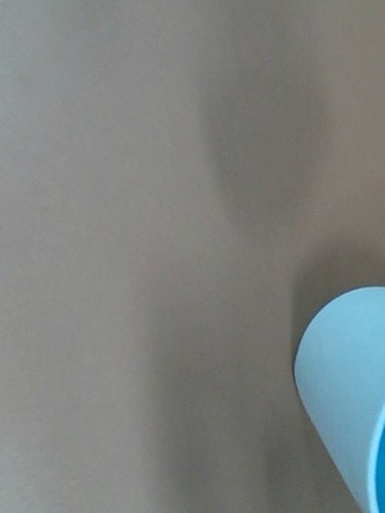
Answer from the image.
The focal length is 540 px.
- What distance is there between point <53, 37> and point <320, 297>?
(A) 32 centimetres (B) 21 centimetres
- B
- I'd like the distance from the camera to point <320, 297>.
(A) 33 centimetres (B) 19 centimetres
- A
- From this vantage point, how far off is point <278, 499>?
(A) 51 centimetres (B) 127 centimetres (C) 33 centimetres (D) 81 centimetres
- C
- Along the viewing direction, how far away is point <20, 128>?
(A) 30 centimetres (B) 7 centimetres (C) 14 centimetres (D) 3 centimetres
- A
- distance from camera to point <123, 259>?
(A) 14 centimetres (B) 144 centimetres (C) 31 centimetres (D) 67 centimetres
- C
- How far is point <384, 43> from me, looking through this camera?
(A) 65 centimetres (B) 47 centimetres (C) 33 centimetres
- C
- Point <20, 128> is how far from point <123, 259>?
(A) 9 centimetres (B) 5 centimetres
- A
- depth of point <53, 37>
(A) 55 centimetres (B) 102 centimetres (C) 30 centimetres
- C
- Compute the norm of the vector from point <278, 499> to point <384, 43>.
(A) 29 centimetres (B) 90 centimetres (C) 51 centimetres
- A
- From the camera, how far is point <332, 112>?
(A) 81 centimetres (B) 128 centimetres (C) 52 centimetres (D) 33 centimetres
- D
